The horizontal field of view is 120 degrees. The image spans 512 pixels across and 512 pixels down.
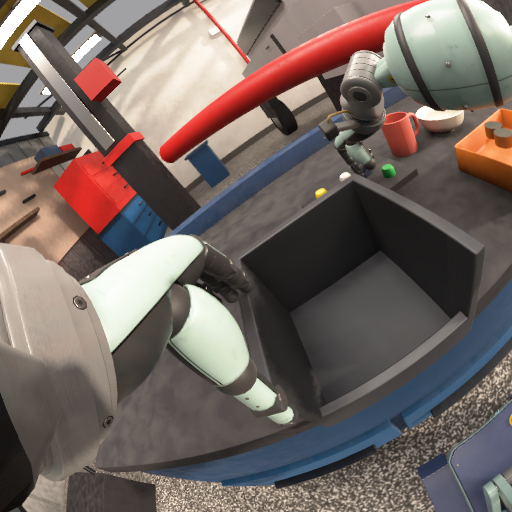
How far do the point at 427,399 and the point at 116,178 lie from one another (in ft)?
17.34

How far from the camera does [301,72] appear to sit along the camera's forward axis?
0.86 m

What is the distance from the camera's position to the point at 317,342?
0.904 ft

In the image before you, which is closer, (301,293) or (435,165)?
(301,293)

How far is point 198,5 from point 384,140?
7154mm

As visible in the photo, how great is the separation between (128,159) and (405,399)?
202.7cm

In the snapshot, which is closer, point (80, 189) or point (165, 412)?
point (165, 412)

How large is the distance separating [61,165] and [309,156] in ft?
21.62

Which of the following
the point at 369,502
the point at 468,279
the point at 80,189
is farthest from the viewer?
the point at 80,189

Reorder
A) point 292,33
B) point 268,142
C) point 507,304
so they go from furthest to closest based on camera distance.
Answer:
point 268,142
point 292,33
point 507,304

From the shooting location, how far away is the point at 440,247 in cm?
15.1

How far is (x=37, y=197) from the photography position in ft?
10.92

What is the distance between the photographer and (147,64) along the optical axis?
178.53 inches

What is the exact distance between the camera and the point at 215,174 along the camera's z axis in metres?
4.99

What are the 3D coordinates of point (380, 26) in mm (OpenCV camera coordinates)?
(476, -878, 546)

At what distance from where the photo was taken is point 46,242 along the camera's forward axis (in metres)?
3.17

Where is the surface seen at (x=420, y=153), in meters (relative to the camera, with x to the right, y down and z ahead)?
(0.354, -0.220, 0.409)

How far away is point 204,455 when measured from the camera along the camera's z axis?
9.89 inches

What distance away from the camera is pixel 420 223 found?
0.534 feet

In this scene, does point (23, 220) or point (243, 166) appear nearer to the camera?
point (23, 220)

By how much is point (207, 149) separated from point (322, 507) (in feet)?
17.65

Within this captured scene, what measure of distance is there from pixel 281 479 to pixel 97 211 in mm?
4523

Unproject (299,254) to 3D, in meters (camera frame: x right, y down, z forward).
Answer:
(0.052, -0.002, 0.288)
